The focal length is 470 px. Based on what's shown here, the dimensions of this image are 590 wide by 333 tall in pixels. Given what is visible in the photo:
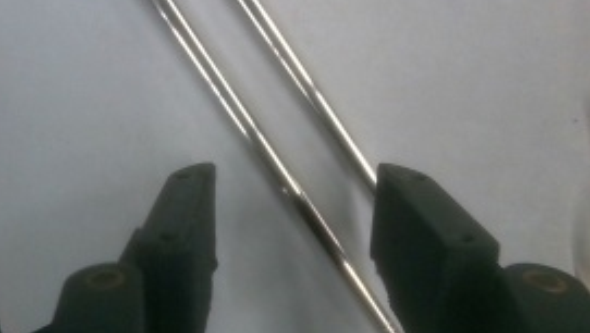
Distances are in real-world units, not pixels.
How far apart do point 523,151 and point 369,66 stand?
0.05m

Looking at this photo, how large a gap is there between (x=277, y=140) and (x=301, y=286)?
0.04 metres

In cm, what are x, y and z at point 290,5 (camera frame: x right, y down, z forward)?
(-0.1, -4.1, 12.0)

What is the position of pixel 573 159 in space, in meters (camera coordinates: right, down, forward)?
(0.073, -0.002, 0.132)

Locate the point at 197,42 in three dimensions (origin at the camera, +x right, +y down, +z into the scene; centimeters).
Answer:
(-2.5, -3.1, 11.7)

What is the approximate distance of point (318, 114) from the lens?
0.12m

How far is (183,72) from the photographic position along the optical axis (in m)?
0.12

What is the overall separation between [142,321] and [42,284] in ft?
0.23

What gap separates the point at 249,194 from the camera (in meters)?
0.12

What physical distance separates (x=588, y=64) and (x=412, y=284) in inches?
3.49

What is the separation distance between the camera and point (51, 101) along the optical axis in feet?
0.37

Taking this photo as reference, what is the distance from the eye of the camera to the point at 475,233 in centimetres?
7.5

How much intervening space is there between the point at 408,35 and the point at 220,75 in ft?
0.16

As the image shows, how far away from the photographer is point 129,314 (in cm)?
6.0

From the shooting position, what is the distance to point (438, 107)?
12.6 centimetres

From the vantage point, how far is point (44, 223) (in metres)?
0.11

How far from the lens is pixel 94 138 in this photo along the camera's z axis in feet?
0.37

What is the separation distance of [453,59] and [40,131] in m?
0.11
